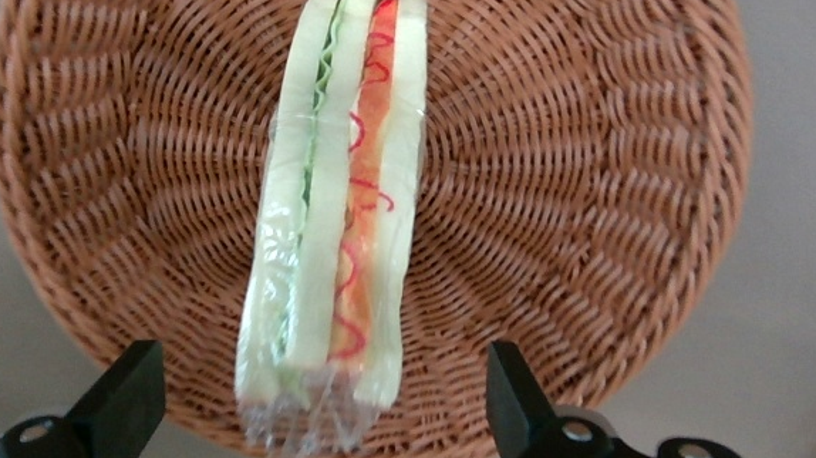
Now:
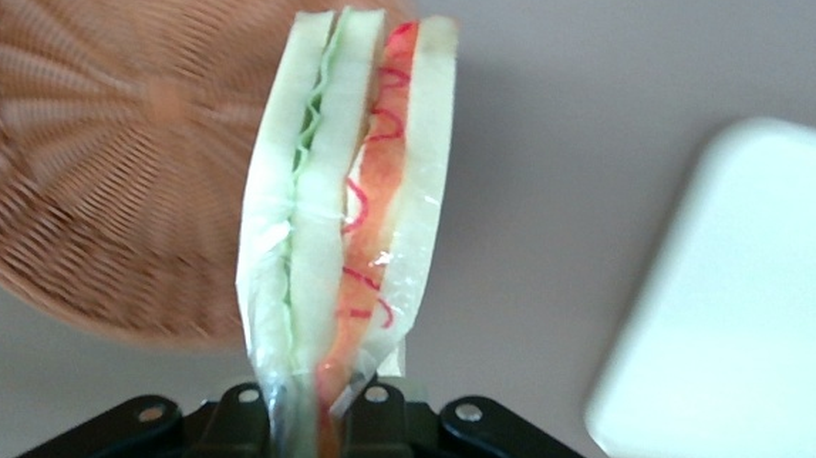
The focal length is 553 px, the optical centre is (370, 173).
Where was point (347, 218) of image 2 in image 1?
moved
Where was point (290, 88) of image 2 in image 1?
moved
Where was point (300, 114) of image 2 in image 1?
moved
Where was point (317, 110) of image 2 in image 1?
moved
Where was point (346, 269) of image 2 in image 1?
moved
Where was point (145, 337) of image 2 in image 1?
hidden
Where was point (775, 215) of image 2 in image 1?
out of view
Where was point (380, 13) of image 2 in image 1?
moved
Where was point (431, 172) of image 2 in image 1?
moved
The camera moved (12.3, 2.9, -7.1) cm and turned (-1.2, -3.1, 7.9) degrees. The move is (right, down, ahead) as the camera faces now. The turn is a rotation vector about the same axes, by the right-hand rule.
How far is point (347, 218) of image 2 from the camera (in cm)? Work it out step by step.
Same point in image 1: it moved, so can't triangulate
Estimated depth ≈ 12.4 cm
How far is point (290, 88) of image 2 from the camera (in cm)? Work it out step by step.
Same point in image 1: it moved, so can't triangulate
Estimated depth ≈ 13.8 cm
